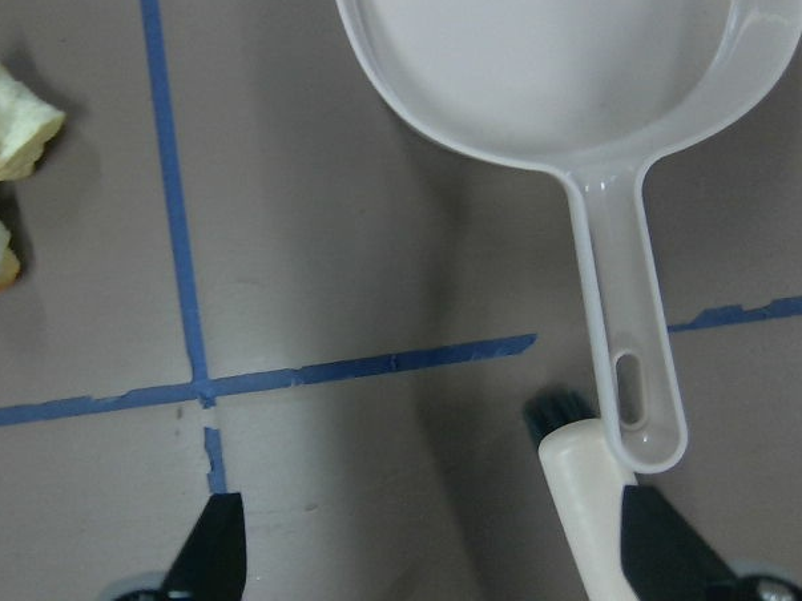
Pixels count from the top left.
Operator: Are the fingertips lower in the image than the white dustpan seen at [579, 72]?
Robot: Yes.
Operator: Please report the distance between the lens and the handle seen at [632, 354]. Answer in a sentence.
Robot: It's about 26.0 cm away.
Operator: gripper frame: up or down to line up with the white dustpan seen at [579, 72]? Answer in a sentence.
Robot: In the gripper's own frame, pointing straight at the white dustpan seen at [579, 72] requires the gripper to move up.
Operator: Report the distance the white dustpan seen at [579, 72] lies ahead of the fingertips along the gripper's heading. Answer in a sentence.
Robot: The white dustpan seen at [579, 72] is 18.5 cm ahead.
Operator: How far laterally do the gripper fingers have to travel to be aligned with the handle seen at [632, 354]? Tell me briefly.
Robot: 9.3 cm to the right, approximately.
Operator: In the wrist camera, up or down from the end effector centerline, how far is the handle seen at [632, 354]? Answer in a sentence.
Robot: Go 1.7 cm up.
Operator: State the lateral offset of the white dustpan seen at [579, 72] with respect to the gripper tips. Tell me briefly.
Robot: Looks like 9.1 cm to the right.
